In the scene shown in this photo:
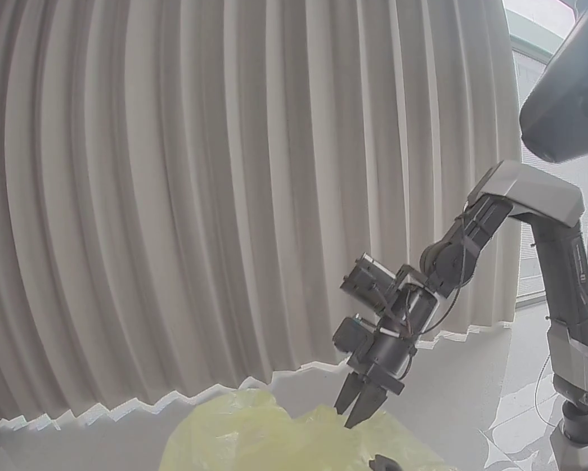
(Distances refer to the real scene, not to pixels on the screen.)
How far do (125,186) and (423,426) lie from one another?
5.199 ft

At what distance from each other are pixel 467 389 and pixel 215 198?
1.422 m

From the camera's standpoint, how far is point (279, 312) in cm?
138.8

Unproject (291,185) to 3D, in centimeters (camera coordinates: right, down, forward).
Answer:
(-1.3, -23.4, 139.7)

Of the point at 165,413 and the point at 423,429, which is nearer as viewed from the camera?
the point at 423,429

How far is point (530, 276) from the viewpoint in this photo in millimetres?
1805

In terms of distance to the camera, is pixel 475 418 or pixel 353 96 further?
pixel 353 96

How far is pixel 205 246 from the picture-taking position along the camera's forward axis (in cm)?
129.7

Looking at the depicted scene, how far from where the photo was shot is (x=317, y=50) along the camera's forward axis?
1.307 metres

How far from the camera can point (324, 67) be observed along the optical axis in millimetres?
1337

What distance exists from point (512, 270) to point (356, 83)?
140.7cm

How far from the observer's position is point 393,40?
1.290 metres

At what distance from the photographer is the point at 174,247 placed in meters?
1.340

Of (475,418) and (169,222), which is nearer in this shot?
(475,418)

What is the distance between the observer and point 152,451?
0.977 m

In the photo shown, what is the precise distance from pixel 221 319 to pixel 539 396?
1.512 m

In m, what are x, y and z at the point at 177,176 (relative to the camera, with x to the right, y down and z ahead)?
(-0.505, -0.267, 1.288)

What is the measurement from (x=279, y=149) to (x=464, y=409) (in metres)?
1.386

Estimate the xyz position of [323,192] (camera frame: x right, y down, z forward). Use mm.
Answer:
(128, -194, 1349)

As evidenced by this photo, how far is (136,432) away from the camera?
3.649 feet

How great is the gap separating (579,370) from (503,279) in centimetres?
155.0
